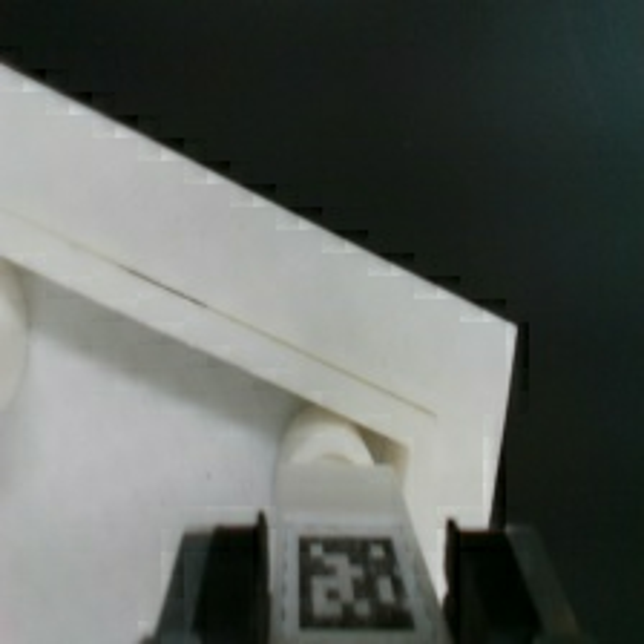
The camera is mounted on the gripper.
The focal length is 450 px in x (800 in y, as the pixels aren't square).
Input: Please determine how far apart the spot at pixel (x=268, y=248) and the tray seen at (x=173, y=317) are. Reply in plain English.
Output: Taking depth into account, the spot at pixel (x=268, y=248) and the tray seen at (x=173, y=317) are 2.7 centimetres apart.
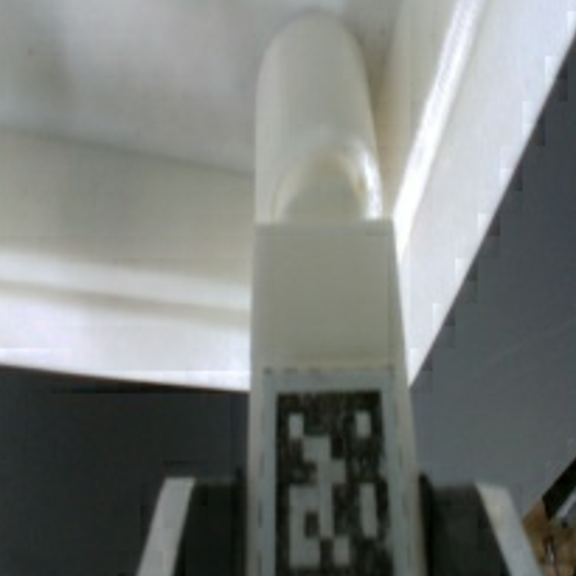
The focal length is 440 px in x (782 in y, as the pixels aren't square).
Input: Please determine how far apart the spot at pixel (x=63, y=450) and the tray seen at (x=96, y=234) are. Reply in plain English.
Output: Taking depth into account, the spot at pixel (x=63, y=450) and the tray seen at (x=96, y=234) are 12.3 centimetres apart.
